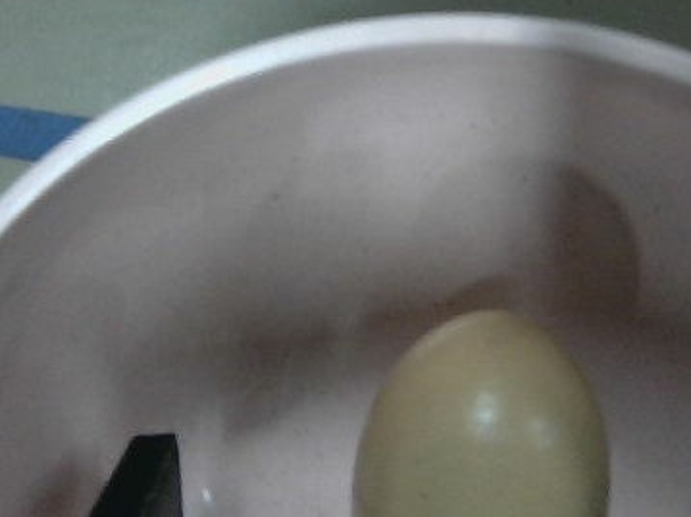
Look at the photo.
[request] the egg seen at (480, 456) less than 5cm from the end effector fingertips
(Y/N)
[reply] Y
